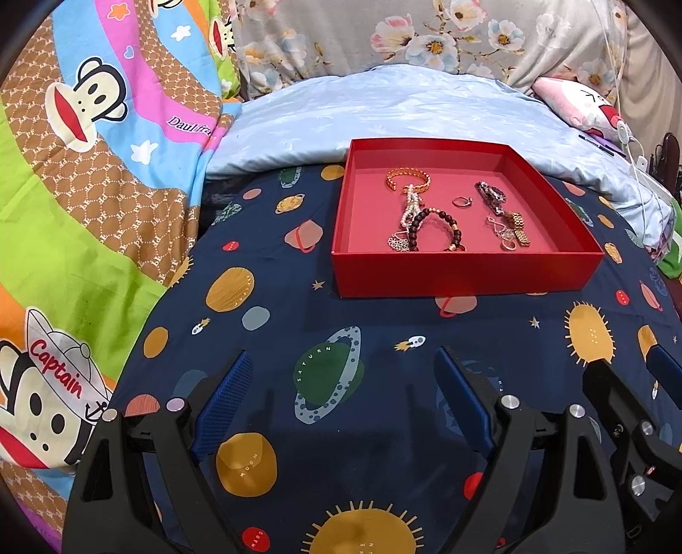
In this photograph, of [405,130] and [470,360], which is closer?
[470,360]

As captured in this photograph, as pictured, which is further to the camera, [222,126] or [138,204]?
[222,126]

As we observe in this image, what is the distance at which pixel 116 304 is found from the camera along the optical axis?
23.4cm

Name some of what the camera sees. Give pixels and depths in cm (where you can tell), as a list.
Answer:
- gold link band (521,230)
- gold bangle (408,178)
- small ring (462,201)
- dark bead bracelet (434,226)
- pearl strand (410,209)
- pale blue quilt (405,111): 46.5 cm

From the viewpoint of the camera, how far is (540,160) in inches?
12.04

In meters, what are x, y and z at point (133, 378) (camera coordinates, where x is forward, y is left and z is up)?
(0.174, 0.194, -0.095)

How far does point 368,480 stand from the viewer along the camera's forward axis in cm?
12.0

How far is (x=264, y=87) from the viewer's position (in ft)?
2.938

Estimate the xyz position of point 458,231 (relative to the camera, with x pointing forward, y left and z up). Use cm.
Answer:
(23.2, -11.3, 4.4)

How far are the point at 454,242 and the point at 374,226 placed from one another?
0.276 feet

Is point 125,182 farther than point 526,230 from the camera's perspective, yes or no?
Yes

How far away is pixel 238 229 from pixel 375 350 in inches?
8.93

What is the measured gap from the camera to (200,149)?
402mm

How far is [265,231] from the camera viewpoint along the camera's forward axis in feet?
0.955

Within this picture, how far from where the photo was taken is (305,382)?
0.550ft

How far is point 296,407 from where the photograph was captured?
0.156 m

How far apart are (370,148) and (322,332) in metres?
0.269

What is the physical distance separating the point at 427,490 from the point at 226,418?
121 mm
